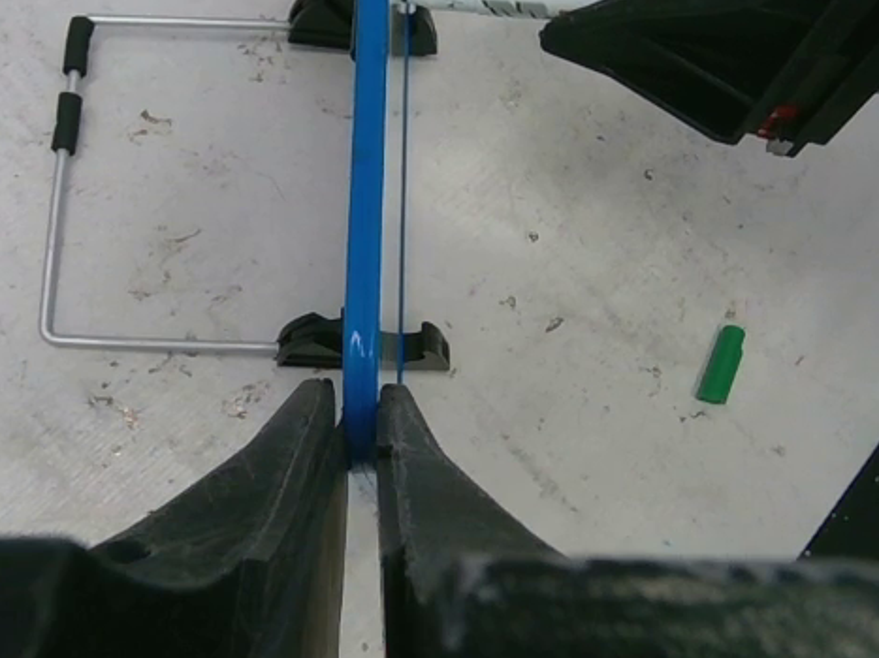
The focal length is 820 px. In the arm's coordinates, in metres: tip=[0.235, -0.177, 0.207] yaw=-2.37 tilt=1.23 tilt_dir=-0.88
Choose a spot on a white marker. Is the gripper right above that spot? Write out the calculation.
White marker: at (509, 4)
Going straight down, the gripper lands at: (264, 502)
Gap right in the picture ≈ 0.072 m
Gap up in the picture ≈ 0.176 m
Picture right, in the arm's axes = (cos(yaw), sin(yaw)) = (cos(-2.37), sin(-2.37)) = (-0.717, -0.697)
Picture up, in the arm's axes = (-sin(yaw), cos(yaw)) = (0.697, -0.717)
Move = gap right * picture right + gap up * picture up = 0.072 * (-0.717, -0.697) + 0.176 * (0.697, -0.717) = (0.071, -0.176) m
New position = tip + move = (0.235, -0.177) + (0.071, -0.176) = (0.306, -0.353) m
Distance to move = sqrt(0.071^2 + (-0.176)^2) = 0.190 m
Lined up (within 0.02 m)? 0.190 >= 0.02, so no
